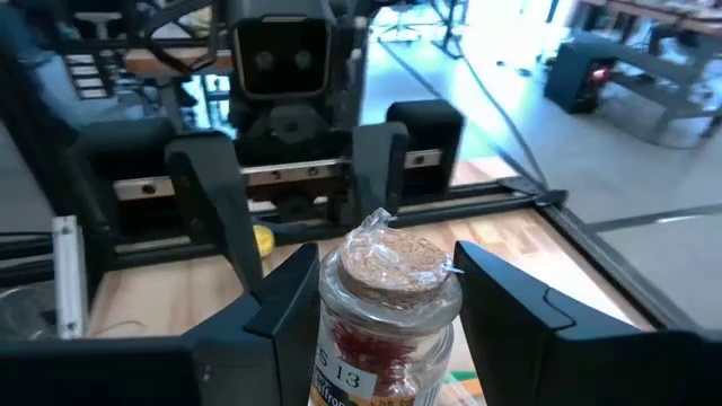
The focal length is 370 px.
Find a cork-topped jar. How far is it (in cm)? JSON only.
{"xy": [389, 305], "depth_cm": 8.3}
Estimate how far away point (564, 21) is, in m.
4.30
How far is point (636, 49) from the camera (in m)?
2.91
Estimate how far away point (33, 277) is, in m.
0.51
